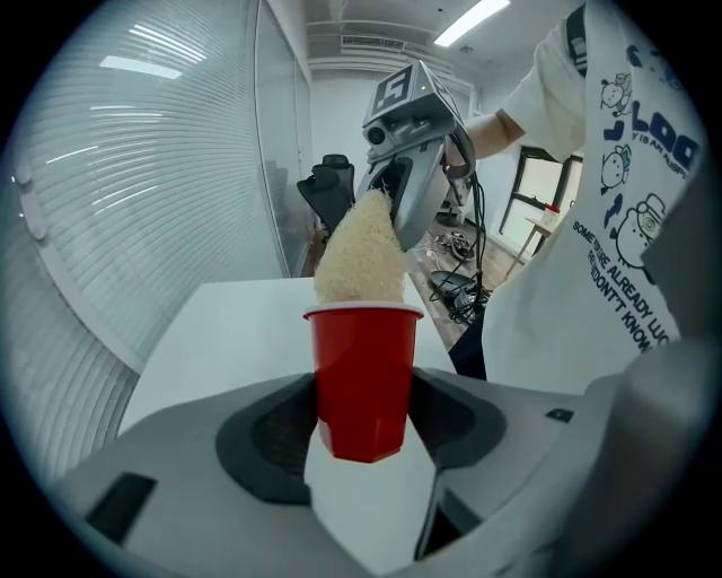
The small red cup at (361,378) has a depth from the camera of 6.8 cm.
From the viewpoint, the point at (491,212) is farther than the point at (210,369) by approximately 273.0 cm.
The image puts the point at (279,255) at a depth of 116.2 cm.
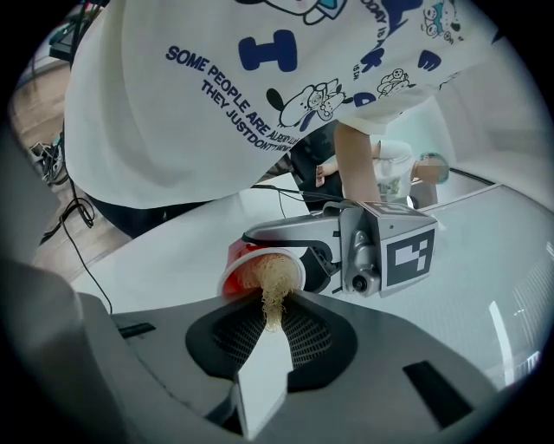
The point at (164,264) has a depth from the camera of 18.1 cm.
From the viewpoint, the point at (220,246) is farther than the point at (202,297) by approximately 5.6 cm.
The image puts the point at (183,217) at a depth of 22.5 cm.
